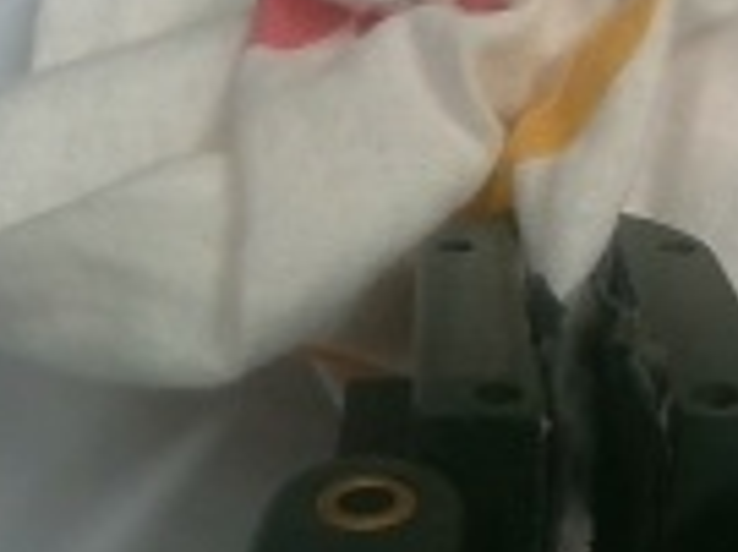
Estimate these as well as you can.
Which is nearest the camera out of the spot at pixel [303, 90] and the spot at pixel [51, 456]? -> The spot at pixel [303, 90] is the nearer one.
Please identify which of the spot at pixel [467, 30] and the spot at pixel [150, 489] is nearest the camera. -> That would be the spot at pixel [467, 30].
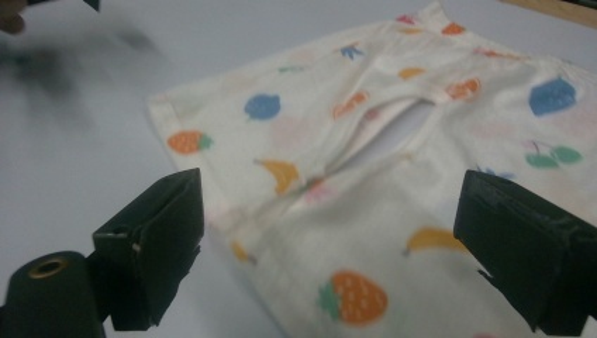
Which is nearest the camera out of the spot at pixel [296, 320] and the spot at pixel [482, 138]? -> The spot at pixel [296, 320] is the nearer one.
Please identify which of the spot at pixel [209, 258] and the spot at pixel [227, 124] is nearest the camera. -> That would be the spot at pixel [209, 258].
